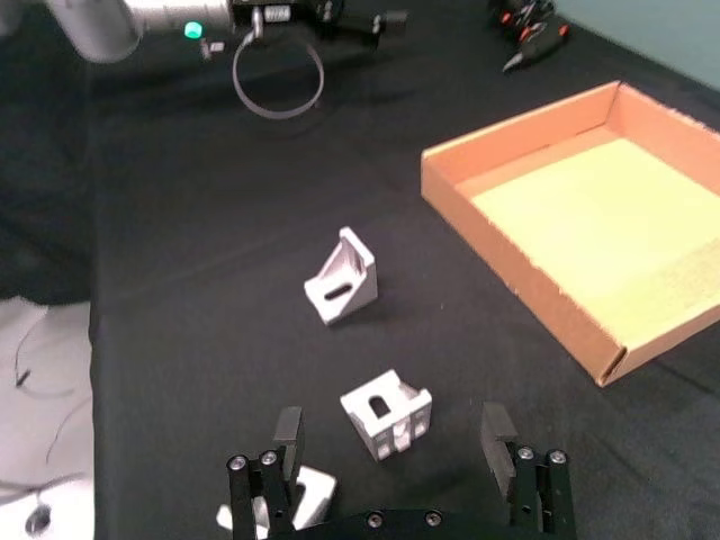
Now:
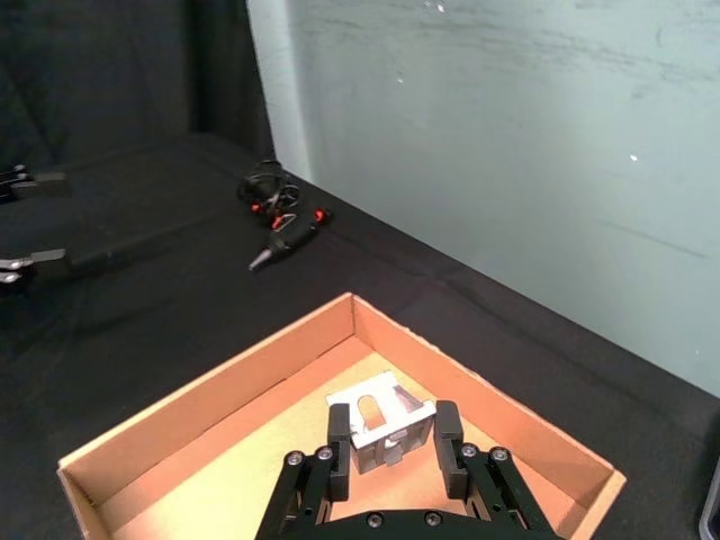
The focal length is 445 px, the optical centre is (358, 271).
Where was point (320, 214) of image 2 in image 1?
[563, 29]
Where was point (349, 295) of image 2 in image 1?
[616, 83]
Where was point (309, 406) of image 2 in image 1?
[572, 163]
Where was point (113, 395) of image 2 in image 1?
[415, 139]
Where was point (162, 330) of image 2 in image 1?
[438, 105]
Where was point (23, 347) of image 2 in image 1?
[335, 104]
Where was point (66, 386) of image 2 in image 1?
[378, 130]
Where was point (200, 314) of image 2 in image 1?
[466, 98]
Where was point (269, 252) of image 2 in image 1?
[520, 56]
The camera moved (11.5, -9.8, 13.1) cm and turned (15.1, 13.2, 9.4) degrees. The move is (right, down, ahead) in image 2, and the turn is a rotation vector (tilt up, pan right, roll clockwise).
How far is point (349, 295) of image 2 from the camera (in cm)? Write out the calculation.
Match in image 1: (616, 83)
Lens distortion: small
Without the rotation = (616, 83) rotated by (-15.1, -13.2, -9.4) degrees = (461, 195)
Shift in x = 461 - 349 = 112 px
Pixels from centre = 461 - 358 = 103 px
Depth = (focal length * move right - pixels from centre * move ahead) / shift = (445 * 11.5 - 103 * 13.1) / 112 = (5117.5 - 1349.3) / 112 = 3768.2 / 112 = 33.6 cm
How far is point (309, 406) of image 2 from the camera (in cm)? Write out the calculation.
Match in image 1: (572, 163)
Lens distortion: small
Without the rotation = (572, 163) rotated by (-15.1, -13.2, -9.4) degrees = (443, 264)
Shift in y = 264 - 406 = -142 px
Pixels from centre = 264 - 271 = -7 px
Depth = (focal length * move down - pixels from centre * move ahead) / shift = (445 * (-9.8) - (-7) * 13.1) / (-142) = (-4361 - (-91.7)) / (-142) = -4269.3 / (-142) = 30.1 cm
